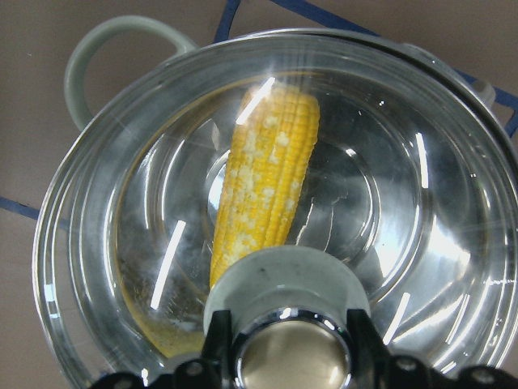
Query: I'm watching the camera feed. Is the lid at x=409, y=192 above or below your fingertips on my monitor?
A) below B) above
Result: B)
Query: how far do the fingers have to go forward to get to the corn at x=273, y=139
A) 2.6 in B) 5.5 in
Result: A)
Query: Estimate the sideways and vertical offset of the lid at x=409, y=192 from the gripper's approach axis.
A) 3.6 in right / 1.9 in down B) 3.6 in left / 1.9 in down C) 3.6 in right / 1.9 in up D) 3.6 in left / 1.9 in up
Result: C)
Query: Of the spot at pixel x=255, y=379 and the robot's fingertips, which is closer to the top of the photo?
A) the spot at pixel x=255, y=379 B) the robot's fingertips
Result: B)
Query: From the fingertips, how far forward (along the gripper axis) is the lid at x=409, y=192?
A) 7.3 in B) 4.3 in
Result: B)
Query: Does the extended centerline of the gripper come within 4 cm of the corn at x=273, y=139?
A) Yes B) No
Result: B)
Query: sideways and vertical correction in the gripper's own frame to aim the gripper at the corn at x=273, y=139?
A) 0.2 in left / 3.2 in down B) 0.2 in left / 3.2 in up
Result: B)
